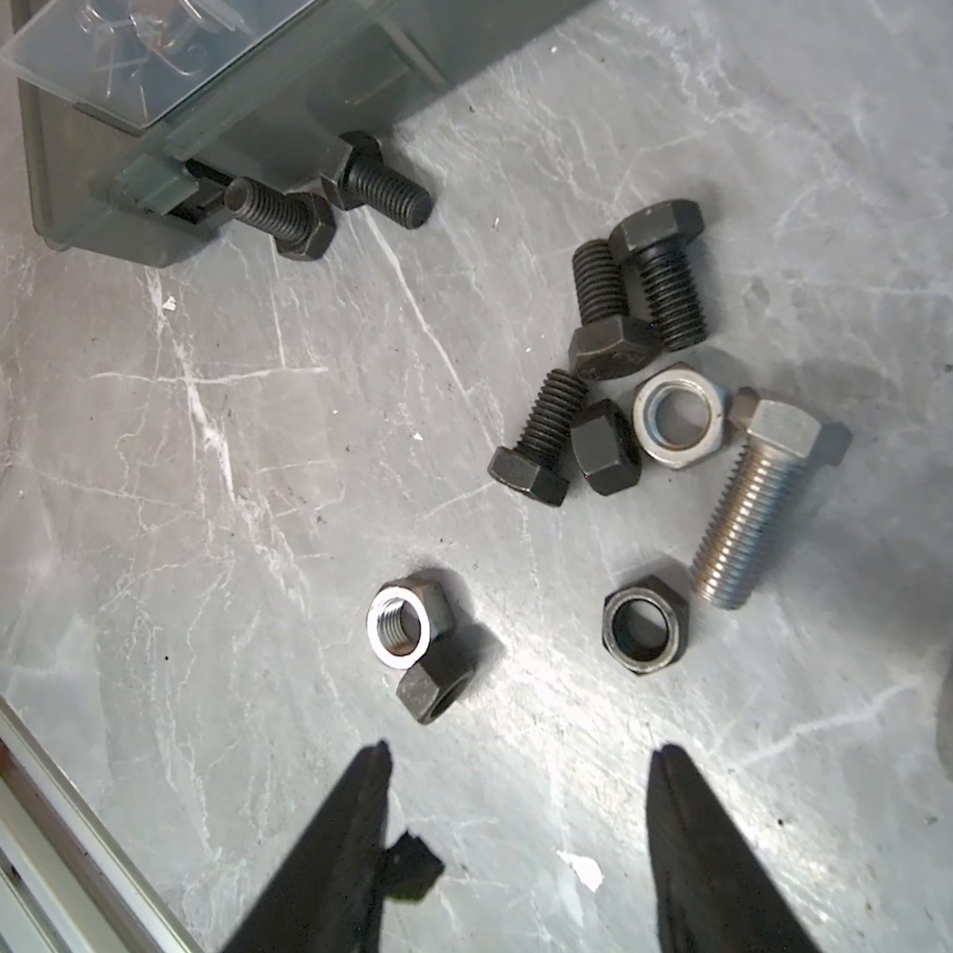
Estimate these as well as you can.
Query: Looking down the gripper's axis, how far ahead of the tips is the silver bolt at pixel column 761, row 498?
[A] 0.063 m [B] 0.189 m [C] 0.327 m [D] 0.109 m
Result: [A]
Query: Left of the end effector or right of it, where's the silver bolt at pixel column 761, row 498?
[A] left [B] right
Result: [B]
